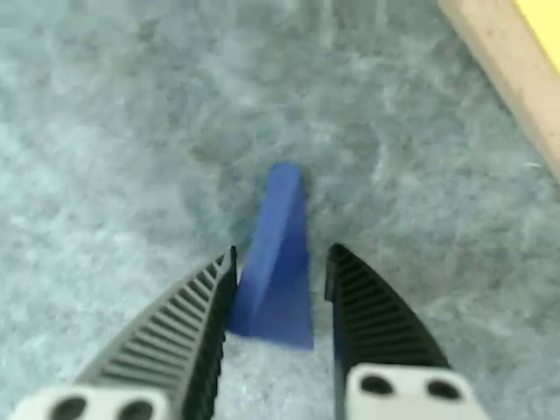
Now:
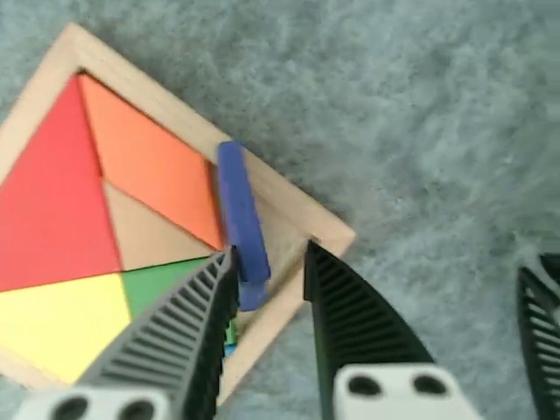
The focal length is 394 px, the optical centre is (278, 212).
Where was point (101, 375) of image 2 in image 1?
on the gripper
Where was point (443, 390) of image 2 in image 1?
on the gripper
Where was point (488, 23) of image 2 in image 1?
out of view
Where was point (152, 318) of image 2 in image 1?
on the gripper
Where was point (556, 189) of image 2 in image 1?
out of view
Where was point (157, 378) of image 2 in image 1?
on the gripper
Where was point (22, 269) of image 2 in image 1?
out of view
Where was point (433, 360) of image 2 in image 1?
on the gripper
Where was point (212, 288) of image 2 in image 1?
on the gripper
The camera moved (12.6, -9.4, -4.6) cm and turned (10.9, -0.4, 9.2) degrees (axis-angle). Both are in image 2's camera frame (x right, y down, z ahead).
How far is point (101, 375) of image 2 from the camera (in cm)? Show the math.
Match in image 1: it moves with the camera, so can't triangulate
Depth by eye ~ 7.9 cm
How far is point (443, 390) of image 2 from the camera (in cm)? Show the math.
Match in image 1: it moves with the camera, so can't triangulate
Depth by eye ~ 7.5 cm
